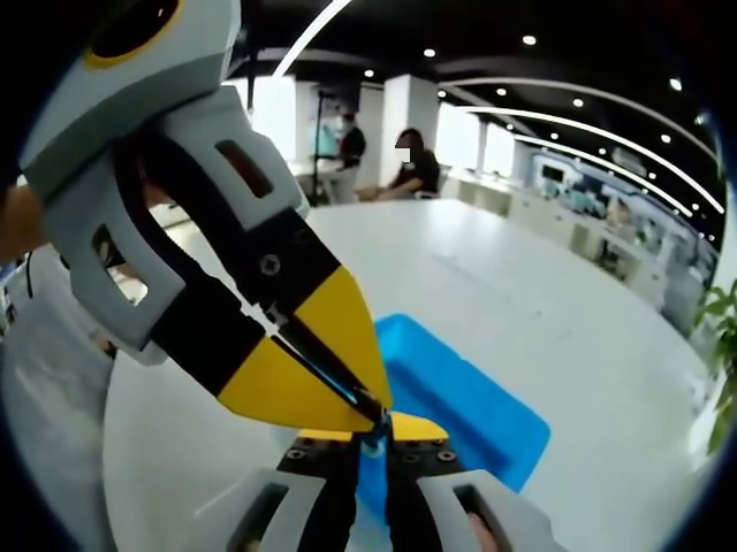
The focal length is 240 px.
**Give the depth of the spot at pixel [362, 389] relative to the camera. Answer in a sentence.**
It's about 0.07m away.

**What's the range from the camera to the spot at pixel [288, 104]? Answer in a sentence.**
I'd say 2.53m.

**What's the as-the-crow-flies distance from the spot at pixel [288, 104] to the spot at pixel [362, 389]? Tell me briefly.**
About 3.86m apart.

